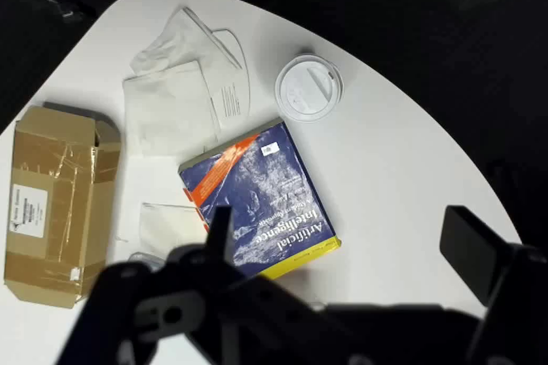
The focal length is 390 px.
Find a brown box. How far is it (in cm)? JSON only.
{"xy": [66, 142], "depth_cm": 54.9}
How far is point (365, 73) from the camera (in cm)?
64.3
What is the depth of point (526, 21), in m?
1.318
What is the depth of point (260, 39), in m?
0.609
